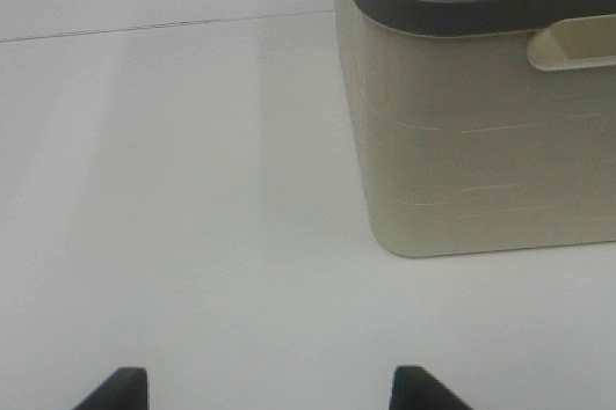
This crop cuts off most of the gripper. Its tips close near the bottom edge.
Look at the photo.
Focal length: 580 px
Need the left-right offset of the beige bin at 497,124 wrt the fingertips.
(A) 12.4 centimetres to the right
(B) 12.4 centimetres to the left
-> (A)
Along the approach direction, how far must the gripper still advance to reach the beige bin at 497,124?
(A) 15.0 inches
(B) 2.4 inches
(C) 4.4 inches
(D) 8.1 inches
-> (D)
